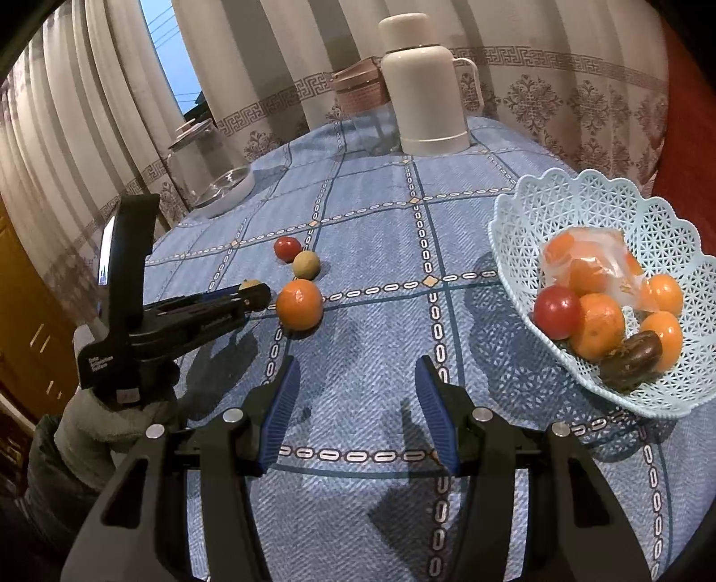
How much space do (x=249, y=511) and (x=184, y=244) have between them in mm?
502

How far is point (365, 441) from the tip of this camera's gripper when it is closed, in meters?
0.047

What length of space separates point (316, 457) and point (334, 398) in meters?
0.041

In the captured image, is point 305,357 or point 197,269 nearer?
point 305,357

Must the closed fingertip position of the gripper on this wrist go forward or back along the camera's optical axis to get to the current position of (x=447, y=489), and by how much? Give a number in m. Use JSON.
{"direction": "back", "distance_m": 0.024}

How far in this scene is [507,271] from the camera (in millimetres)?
146

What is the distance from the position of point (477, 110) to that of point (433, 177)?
1.339ft

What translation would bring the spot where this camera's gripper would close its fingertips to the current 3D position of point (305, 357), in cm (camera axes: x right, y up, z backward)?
(-3.7, -1.1, -6.8)

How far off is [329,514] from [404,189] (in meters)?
0.329

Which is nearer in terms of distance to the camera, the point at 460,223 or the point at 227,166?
the point at 460,223

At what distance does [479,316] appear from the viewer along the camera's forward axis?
173 millimetres

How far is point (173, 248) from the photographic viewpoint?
0.435 m

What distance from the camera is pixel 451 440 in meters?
0.069

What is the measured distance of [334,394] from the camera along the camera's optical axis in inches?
6.63

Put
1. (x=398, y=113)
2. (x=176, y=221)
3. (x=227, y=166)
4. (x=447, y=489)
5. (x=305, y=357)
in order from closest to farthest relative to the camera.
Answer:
(x=447, y=489)
(x=305, y=357)
(x=398, y=113)
(x=227, y=166)
(x=176, y=221)

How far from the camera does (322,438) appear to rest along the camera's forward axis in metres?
0.146

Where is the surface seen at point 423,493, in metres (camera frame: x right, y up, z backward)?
(0.034, -0.099, -0.107)

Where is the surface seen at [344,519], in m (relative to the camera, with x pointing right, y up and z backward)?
(-0.005, -0.117, -0.107)

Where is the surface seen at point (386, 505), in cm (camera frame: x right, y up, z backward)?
(1.6, -10.6, -10.7)

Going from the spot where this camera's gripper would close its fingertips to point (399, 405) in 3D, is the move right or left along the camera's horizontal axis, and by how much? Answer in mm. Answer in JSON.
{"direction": "right", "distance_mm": 25}

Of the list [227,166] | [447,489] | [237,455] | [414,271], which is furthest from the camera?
[227,166]

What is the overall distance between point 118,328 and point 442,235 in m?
0.262

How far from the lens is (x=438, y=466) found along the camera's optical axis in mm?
116

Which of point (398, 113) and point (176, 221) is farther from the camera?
point (176, 221)

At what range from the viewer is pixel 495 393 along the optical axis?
5.35 inches

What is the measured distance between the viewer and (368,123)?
1.407 ft
